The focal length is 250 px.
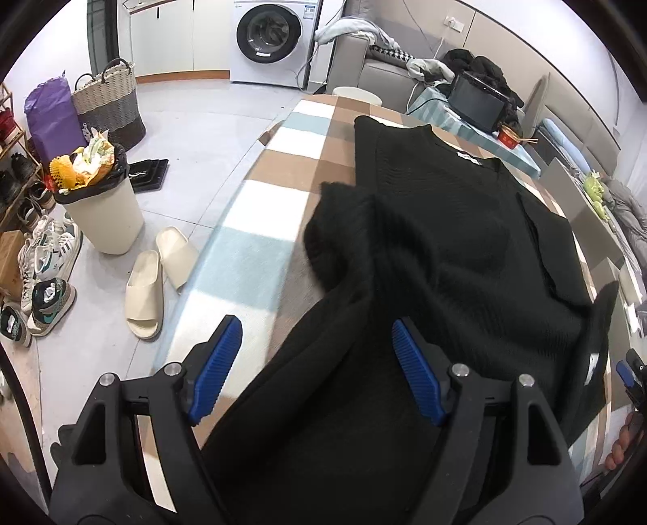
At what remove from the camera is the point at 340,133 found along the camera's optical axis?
0.347 meters

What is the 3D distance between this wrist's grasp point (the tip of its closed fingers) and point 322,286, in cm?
7.4

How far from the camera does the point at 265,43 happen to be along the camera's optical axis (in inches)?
53.57

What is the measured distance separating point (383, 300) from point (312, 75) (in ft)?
6.609

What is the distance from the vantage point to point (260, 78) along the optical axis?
1.622 metres

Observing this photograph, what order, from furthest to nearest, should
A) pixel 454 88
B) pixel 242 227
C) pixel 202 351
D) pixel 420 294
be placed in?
pixel 454 88 > pixel 242 227 > pixel 420 294 > pixel 202 351

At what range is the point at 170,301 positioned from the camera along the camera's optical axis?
2.176 feet

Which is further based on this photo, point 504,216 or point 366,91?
point 366,91

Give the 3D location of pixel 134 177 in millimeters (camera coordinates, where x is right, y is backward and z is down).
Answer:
(-815, -881, -358)

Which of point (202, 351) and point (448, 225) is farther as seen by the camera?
point (448, 225)

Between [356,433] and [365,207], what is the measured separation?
0.143 m

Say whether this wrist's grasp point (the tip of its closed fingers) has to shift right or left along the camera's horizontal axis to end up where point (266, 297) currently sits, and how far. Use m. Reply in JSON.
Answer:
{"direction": "left", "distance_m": 0.037}

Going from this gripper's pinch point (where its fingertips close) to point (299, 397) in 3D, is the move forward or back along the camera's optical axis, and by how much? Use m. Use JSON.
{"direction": "back", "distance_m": 0.021}

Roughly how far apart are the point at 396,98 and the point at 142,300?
5.760 ft

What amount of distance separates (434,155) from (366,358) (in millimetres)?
314

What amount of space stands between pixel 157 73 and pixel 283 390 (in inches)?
114.57

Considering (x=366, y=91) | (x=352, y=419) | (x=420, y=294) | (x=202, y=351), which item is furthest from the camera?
(x=366, y=91)

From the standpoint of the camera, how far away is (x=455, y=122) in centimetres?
85.8

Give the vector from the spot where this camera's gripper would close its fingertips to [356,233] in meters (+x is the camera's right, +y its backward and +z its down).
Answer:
(0.024, -0.010, -0.047)

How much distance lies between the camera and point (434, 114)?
1.013m

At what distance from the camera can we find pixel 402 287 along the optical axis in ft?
0.520

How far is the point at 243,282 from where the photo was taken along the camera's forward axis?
0.198 meters

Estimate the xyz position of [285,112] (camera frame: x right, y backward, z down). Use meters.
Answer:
(-0.187, -1.428, -0.926)

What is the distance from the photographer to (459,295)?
179mm

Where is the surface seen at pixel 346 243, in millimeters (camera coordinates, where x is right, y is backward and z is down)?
(18, -141, -7)

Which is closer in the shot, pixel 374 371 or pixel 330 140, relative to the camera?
pixel 374 371

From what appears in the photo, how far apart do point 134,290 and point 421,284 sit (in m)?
0.740
